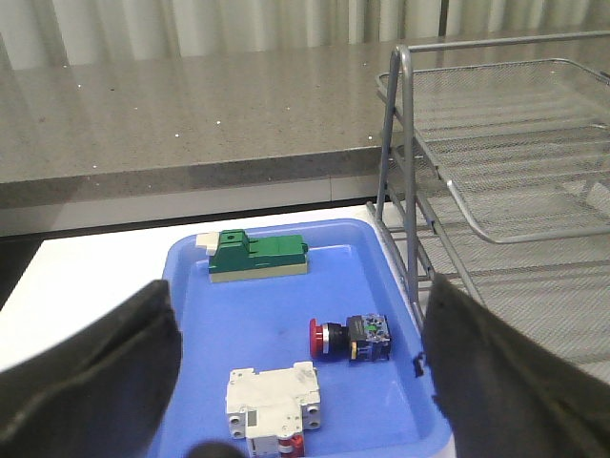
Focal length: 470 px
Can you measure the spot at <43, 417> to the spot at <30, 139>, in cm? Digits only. 79.4
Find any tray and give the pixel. <277, 297>
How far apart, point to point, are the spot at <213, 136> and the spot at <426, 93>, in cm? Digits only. 31.6
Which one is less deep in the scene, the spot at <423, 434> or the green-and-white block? spot at <423, 434>
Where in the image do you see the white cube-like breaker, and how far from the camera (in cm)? <272, 402>, 38.0 centimetres
